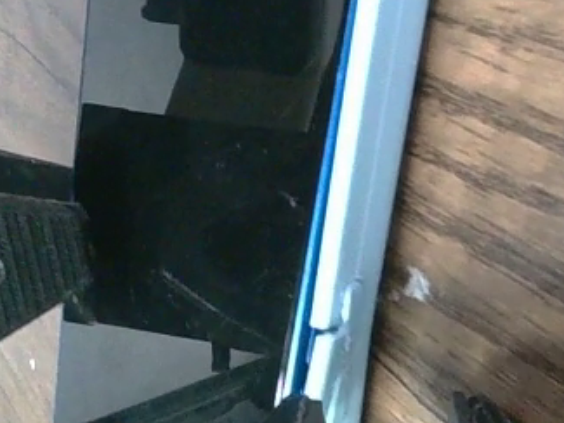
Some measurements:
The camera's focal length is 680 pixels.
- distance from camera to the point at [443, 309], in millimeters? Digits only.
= 98
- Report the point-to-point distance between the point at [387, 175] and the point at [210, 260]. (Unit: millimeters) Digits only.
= 39
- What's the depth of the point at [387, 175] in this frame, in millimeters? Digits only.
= 97
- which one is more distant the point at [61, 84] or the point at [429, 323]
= point at [61, 84]
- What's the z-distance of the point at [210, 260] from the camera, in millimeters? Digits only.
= 121
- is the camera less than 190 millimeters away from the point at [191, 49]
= yes
